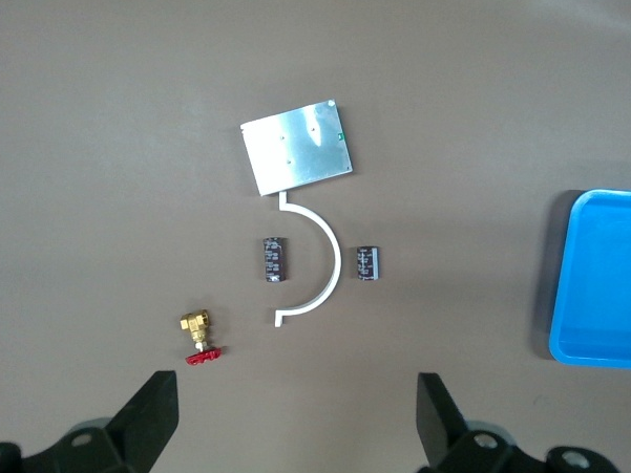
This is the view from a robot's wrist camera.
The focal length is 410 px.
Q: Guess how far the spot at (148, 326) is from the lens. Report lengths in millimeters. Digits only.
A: 624
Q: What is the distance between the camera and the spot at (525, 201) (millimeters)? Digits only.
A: 595
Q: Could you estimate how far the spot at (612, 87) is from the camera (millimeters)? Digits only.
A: 572
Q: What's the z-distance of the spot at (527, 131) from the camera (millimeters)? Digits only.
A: 581
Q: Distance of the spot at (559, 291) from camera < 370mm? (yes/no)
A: no
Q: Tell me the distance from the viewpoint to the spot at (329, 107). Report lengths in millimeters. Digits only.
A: 542
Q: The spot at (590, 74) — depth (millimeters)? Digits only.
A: 570
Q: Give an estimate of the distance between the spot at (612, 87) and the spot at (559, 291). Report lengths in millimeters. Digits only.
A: 301
